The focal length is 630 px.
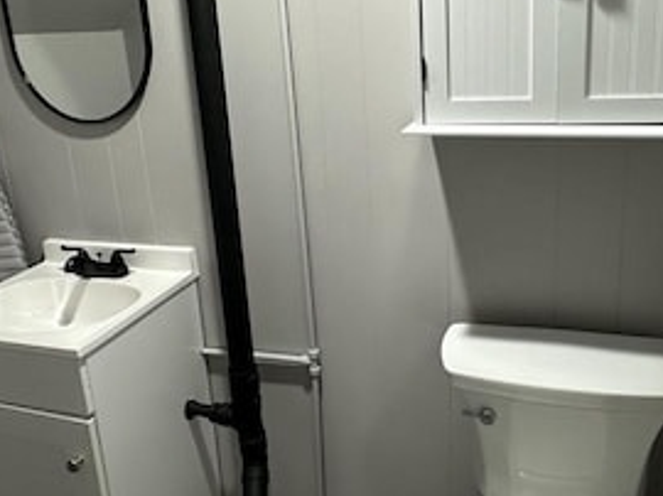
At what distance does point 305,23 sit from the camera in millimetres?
1414

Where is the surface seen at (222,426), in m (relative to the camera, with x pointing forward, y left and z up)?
(1.81, 0.29, -0.48)

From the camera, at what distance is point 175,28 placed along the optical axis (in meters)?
1.51

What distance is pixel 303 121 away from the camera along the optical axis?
4.91 ft

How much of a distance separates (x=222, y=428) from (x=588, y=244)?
1.13 meters

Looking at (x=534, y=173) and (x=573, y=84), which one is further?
(x=534, y=173)

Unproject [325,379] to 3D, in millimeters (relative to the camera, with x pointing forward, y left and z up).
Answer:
(1713, 7, -336)

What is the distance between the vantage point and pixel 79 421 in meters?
1.41

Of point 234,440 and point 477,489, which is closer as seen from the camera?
point 477,489

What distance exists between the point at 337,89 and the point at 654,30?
68cm

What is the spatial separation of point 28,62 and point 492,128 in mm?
1292

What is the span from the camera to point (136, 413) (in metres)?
1.54

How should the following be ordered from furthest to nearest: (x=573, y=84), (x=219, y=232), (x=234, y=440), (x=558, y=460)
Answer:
1. (x=234, y=440)
2. (x=219, y=232)
3. (x=558, y=460)
4. (x=573, y=84)

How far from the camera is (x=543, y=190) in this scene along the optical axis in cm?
133

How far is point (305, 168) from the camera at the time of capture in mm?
1537

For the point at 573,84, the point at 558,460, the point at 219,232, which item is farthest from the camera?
the point at 219,232

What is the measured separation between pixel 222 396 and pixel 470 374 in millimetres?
815

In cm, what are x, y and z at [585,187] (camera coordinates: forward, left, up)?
(130, -54, 13)

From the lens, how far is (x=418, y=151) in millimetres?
1408

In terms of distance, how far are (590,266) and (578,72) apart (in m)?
0.47

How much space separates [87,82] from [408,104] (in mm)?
874

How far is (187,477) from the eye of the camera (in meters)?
1.77

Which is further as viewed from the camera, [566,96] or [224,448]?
[224,448]
